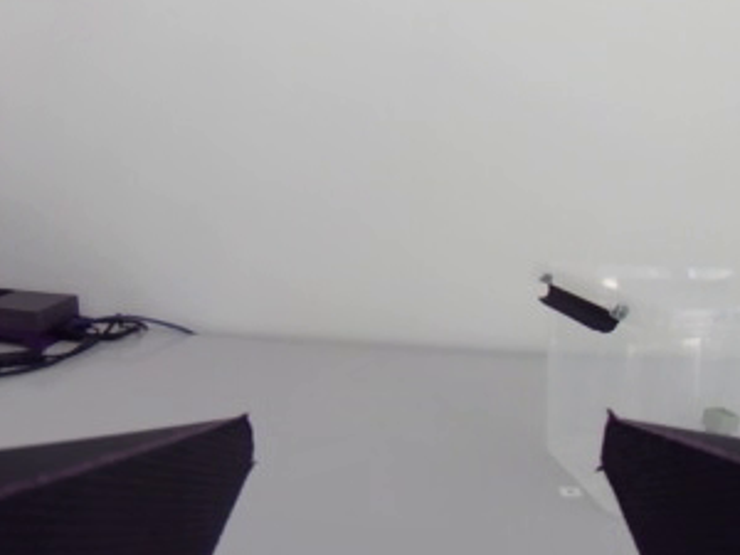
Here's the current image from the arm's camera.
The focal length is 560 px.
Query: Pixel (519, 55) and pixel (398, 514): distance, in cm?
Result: approx. 60.7cm
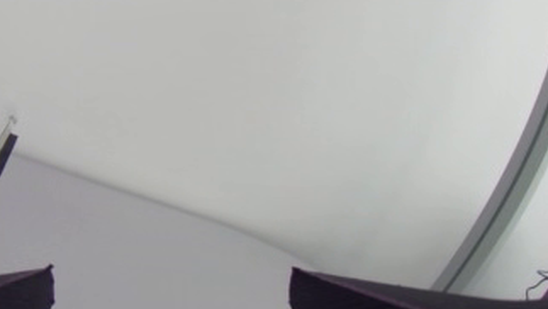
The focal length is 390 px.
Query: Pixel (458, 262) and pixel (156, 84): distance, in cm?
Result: approx. 62.9cm
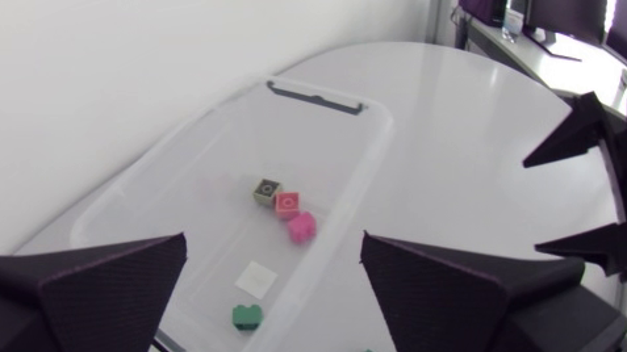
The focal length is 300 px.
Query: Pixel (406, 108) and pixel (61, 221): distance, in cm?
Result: approx. 71.3cm
